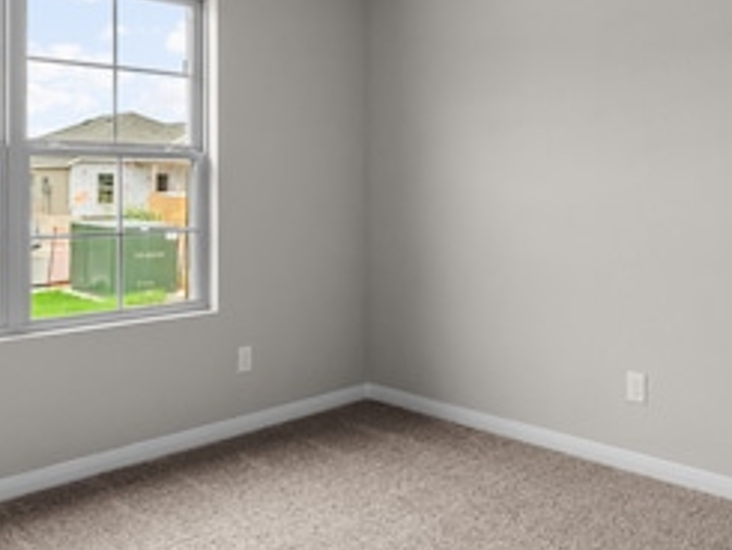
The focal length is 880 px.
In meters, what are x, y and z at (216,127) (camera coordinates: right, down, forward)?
(-0.72, -0.72, 4.16)

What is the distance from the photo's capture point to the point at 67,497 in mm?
3517

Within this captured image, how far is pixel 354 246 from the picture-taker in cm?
489

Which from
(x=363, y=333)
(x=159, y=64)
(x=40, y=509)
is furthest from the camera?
(x=363, y=333)

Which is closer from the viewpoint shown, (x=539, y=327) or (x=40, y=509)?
(x=40, y=509)

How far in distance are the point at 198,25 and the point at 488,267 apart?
185 centimetres

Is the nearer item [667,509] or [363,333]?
[667,509]

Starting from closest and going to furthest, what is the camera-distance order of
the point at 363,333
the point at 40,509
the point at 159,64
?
the point at 40,509 → the point at 159,64 → the point at 363,333

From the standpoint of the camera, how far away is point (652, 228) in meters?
3.73

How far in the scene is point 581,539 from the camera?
3.17 m

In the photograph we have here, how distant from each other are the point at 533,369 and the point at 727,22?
5.80ft

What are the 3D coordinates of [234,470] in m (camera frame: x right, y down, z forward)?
(-0.56, 0.82, 3.85)

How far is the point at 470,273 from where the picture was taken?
4.45m

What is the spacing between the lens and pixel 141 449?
3.95 m

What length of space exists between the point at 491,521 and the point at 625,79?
6.30 feet

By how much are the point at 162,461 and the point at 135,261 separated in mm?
895

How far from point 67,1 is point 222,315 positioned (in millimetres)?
1592

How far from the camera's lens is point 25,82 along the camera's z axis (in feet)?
11.6

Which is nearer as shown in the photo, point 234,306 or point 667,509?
point 667,509

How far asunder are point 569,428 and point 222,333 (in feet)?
5.50

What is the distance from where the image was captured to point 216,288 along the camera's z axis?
4.23 meters

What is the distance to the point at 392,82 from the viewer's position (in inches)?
186

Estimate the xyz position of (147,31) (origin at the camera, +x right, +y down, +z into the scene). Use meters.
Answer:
(-1.01, -1.14, 3.98)
